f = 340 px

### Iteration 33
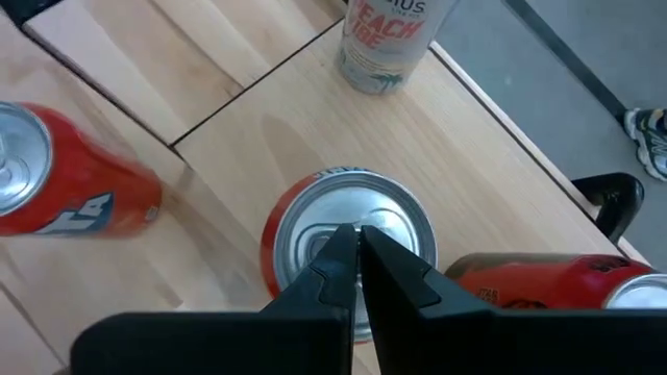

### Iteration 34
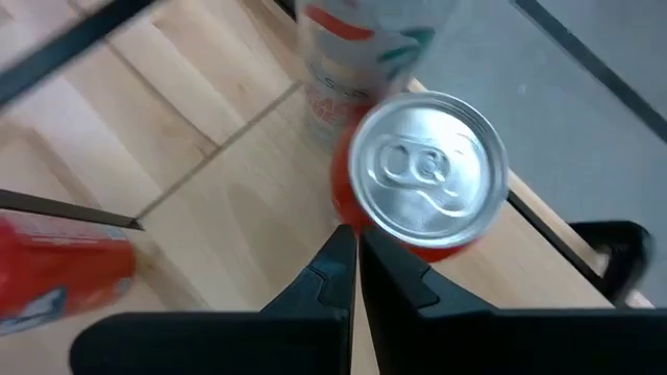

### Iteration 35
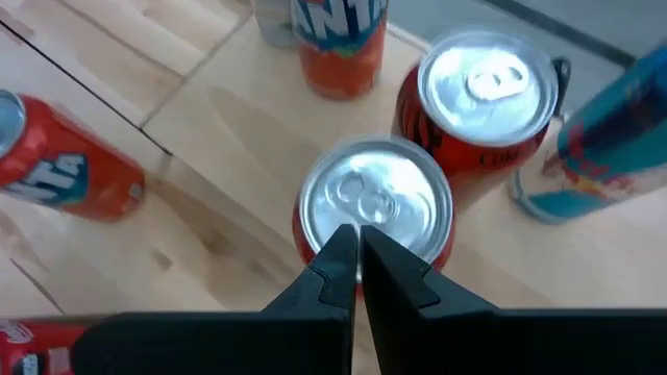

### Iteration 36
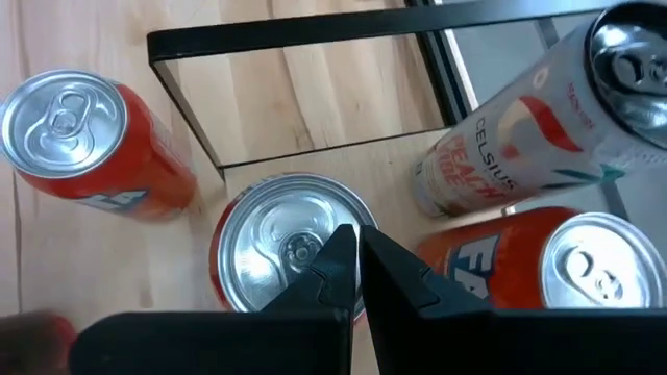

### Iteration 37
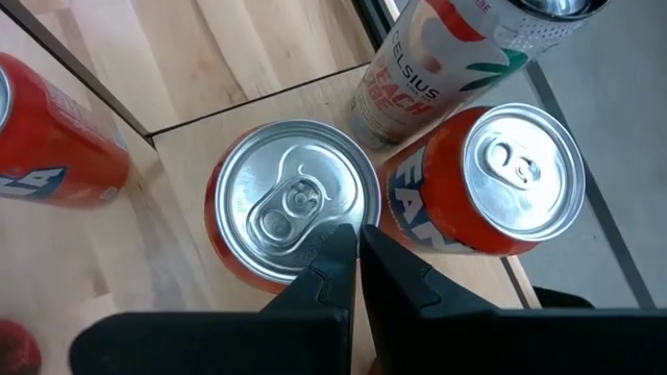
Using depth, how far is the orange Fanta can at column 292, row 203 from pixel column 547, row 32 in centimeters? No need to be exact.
10 cm.
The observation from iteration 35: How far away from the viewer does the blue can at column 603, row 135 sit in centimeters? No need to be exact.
15 cm.
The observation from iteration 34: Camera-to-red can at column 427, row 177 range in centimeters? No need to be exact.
13 cm.
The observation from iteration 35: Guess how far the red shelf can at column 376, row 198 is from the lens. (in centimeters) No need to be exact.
12 cm.
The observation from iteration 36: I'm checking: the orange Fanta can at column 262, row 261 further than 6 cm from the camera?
Yes.
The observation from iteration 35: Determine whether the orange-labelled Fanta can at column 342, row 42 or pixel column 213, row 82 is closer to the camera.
The orange-labelled Fanta can at column 342, row 42.
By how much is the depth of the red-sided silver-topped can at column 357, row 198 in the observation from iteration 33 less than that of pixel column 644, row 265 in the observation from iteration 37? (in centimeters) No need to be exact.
122 cm.
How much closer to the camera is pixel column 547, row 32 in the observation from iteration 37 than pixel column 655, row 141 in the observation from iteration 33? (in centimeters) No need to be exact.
118 cm.
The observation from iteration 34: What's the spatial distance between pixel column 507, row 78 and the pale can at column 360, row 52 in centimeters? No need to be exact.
131 cm.
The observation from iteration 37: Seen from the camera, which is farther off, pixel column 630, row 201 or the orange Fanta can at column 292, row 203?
Pixel column 630, row 201.
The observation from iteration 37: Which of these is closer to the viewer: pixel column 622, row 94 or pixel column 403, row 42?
Pixel column 403, row 42.
